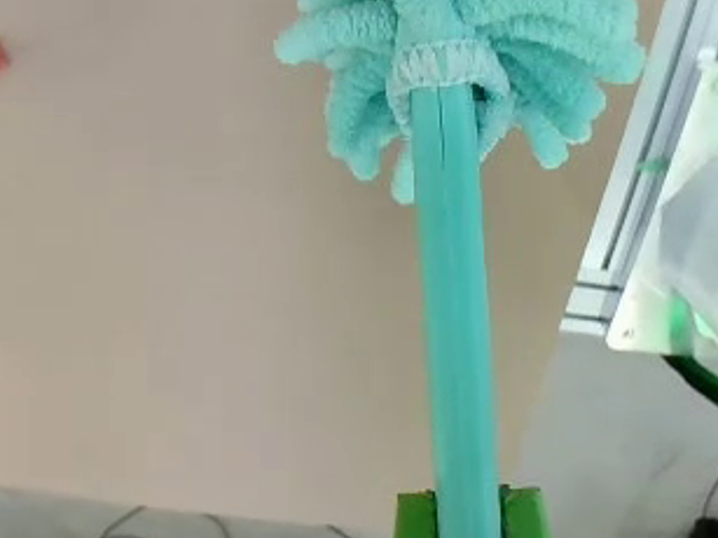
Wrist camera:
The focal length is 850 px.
> What's the distance to the surface at (x=274, y=323) from the camera position? Answer in inches. Answer in JSON.
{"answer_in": 18.7}
> What's the camera depth reading for the surface at (x=59, y=267)? Answer in inches. Answer in JSON.
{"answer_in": 17.8}
> What's the camera depth reading for the surface at (x=136, y=447)? Answer in inches. Answer in JSON.
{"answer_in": 20.7}
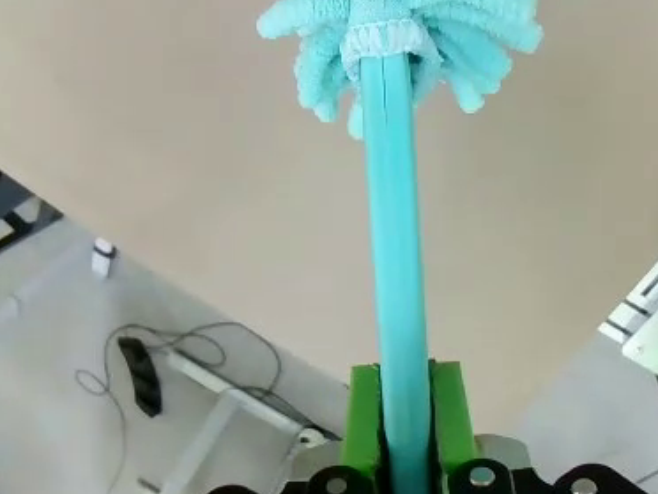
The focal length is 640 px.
> What's the distance to the surface at (x=526, y=87) from the camera position? Answer in inches. Answer in JSON.
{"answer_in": 14.4}
> What's the camera depth reading for the surface at (x=29, y=406)? Answer in inches. Answer in JSON.
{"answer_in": 108.6}
> What's the camera depth reading for the surface at (x=301, y=475)? Answer in inches. Answer in JSON.
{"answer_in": 4.6}
